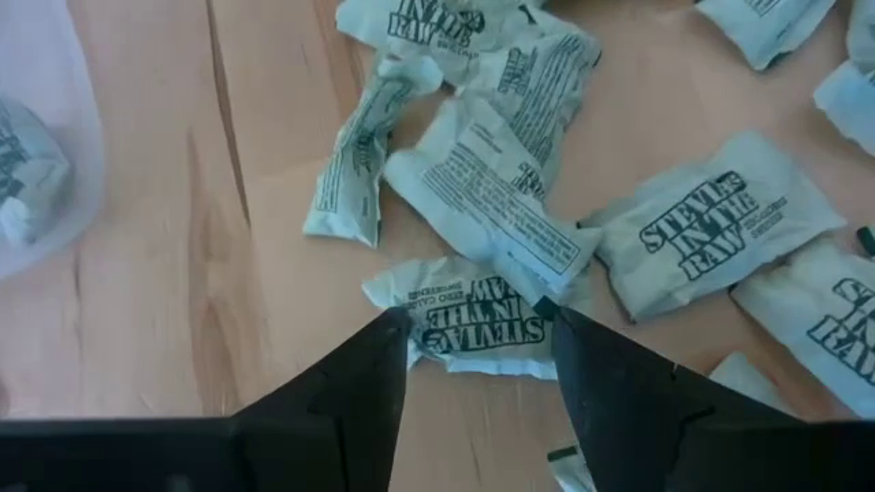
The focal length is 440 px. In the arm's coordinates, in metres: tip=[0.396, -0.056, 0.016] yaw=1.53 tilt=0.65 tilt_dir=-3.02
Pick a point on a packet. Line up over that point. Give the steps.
Packet: at (451, 321)
Spot straight below the gripper: (482, 329)
Gap right in the image ≈ -0.007 m
Gap up in the image ≈ 0.001 m
Image right, in the arm's axes = (cos(yaw), sin(yaw)) = (cos(1.53), sin(1.53)) = (0.041, 0.999)
Image up, in the arm's axes = (-sin(yaw), cos(yaw)) = (-0.999, 0.041)
Move = gap right × image right + gap up × image up = -0.007 × (0.041, 0.999) + 0.001 × (-0.999, 0.041) = (-0.001, -0.007) m
Target = tip + move = (0.396, -0.056) + (-0.001, -0.007) = (0.395, -0.063) m
Distance to move = √((-0.001)² + (-0.007)²) = 0.007 m
Lined up before moving (within 0.02 m)? 0.007 < 0.02, so yes
